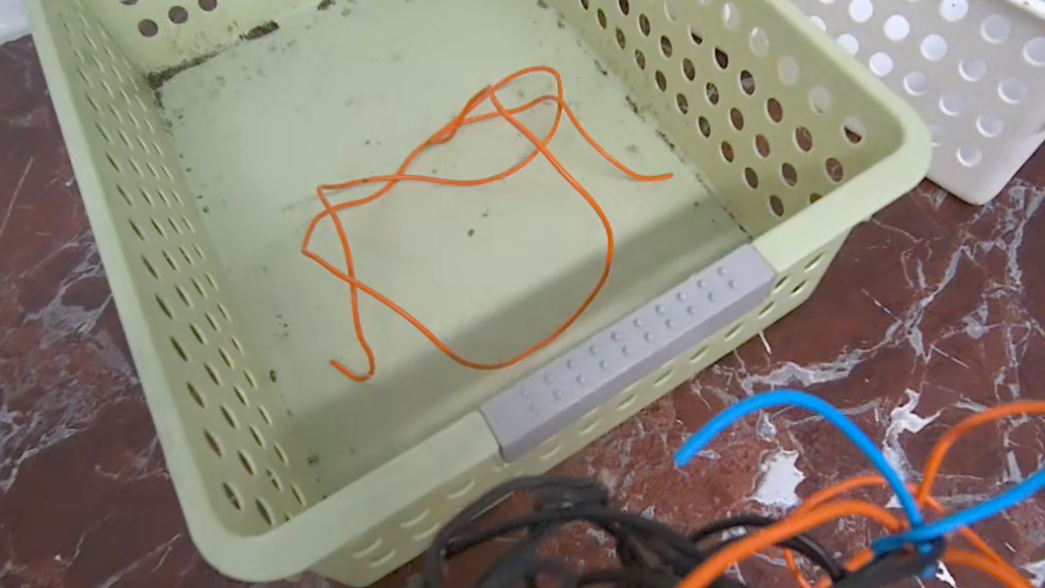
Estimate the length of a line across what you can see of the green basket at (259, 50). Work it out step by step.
Physical size ≈ 21.0 cm
Opposite edges: (106, 271), (780, 1)
Apparent size = sqrt((780 - 106)^2 + (271 - 1)^2) = 726 px
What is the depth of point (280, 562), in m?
0.140
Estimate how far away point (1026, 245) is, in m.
0.264
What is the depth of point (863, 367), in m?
0.244
